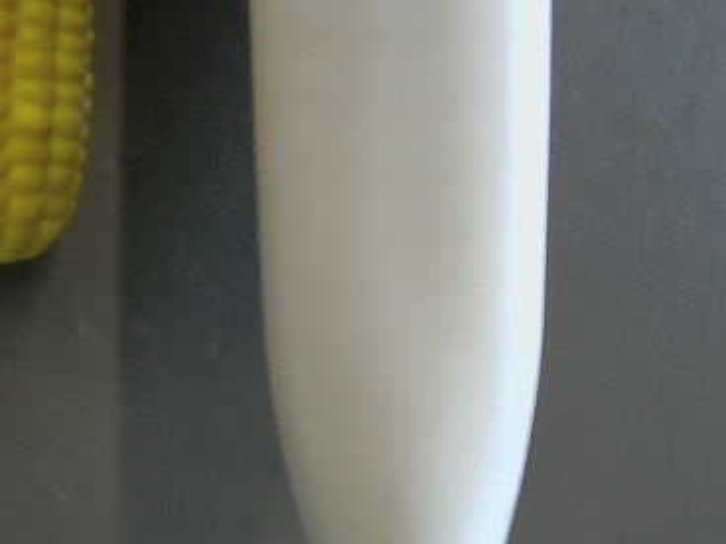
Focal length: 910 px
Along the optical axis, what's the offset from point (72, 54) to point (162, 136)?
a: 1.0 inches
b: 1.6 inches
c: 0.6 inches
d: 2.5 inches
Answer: b
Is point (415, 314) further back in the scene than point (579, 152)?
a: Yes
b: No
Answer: b
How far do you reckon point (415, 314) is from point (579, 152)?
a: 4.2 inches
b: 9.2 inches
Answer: a
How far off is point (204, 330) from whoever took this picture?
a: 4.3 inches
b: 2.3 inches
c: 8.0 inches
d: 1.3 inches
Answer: c
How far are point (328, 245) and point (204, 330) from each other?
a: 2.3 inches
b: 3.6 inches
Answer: b
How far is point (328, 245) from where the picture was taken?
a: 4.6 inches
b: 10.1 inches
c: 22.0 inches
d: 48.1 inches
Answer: a
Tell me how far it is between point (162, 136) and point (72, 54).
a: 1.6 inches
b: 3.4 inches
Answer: a
